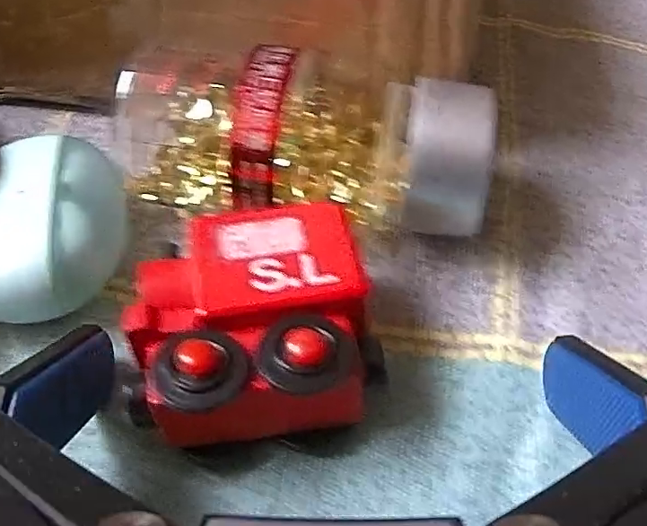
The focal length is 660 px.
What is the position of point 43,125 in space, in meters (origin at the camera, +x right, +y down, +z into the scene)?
(-0.094, -0.044, 0.206)

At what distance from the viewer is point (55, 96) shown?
206 mm

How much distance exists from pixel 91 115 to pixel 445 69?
0.381 feet

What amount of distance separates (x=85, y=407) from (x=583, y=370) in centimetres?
9.4

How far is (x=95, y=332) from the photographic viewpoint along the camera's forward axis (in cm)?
13.1

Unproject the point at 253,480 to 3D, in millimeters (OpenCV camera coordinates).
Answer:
(-15, 47, 137)

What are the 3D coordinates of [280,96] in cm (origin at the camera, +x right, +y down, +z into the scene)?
(-1.0, -3.8, 15.0)

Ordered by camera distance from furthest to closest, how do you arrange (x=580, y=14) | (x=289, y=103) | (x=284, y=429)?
(x=580, y=14), (x=289, y=103), (x=284, y=429)

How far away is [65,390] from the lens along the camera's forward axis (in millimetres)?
110

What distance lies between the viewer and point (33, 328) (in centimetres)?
15.9

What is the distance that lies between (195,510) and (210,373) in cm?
3.7

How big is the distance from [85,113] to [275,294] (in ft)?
0.386

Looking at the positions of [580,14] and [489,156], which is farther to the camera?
[580,14]

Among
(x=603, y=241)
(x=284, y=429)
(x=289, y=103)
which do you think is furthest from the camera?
(x=603, y=241)

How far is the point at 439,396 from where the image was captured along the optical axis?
15.0 centimetres

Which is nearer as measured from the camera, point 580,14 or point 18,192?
point 18,192

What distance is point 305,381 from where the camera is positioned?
120mm

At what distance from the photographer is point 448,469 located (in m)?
0.139

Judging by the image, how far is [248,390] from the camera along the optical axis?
119 mm

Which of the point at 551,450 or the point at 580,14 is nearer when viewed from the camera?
the point at 551,450

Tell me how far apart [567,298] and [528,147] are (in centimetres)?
5.9

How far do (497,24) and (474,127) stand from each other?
124 mm

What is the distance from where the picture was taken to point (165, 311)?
134mm
